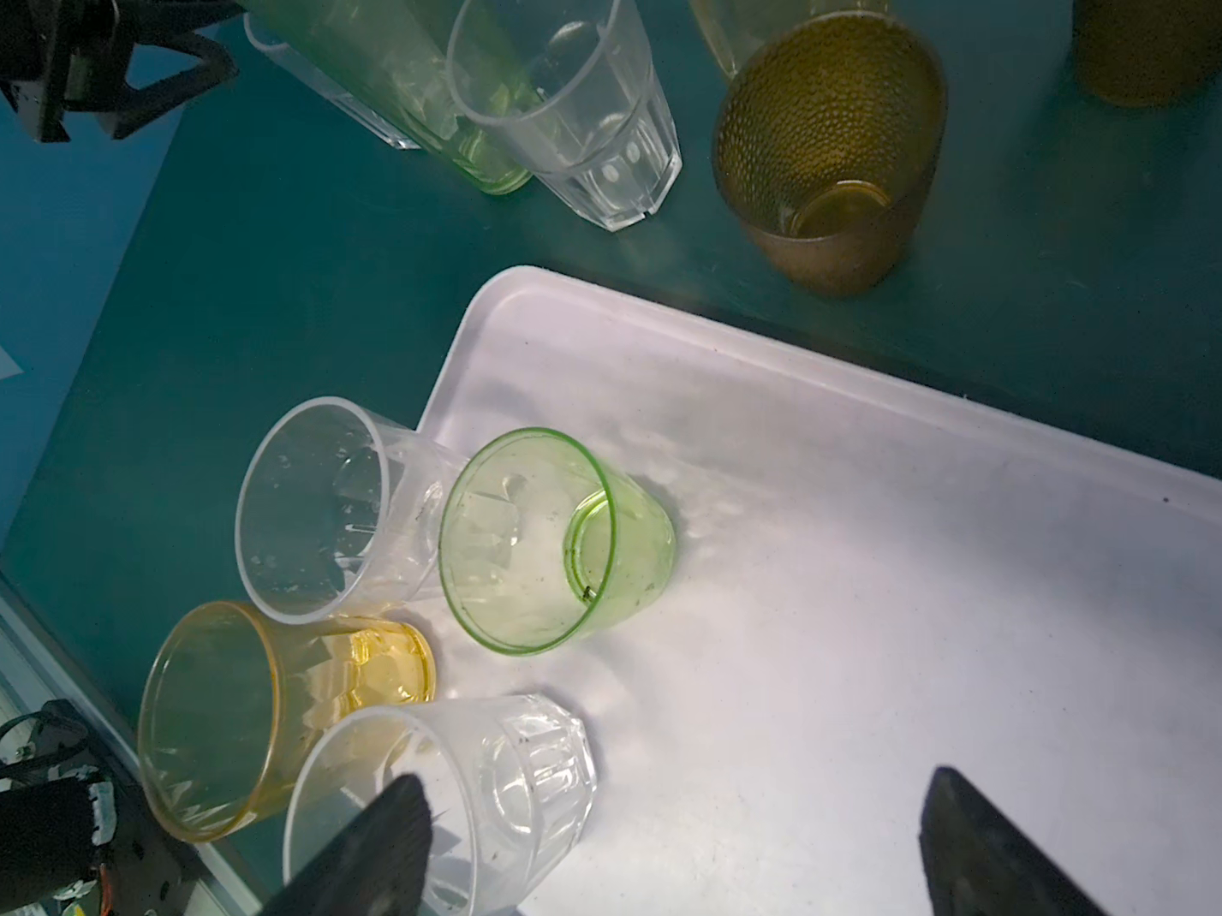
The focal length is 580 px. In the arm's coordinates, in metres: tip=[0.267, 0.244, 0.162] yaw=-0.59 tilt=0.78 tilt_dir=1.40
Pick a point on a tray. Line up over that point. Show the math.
Tray: at (955, 586)
Spot straight below the gripper: (803, 713)
Gap right in the image: about 0.059 m
Gap up in the image: about 0.045 m
Image right, in the arm's axes = (cos(yaw), sin(yaw)) = (cos(-0.59), sin(-0.59)) = (0.831, -0.556)
Image up, in the arm's axes = (-sin(yaw), cos(yaw)) = (0.556, 0.831)
Move = gap right * image right + gap up * image up = 0.059 * (0.831, -0.556) + 0.045 * (0.556, 0.831) = (0.074, 0.005) m
Target = tip + move = (0.267, 0.244) + (0.074, 0.005) = (0.341, 0.249) m
Distance to move = sqrt(0.074^2 + 0.005^2) = 0.074 m
Already lined up (within 0.02 m)? 0.074 >= 0.02, so no
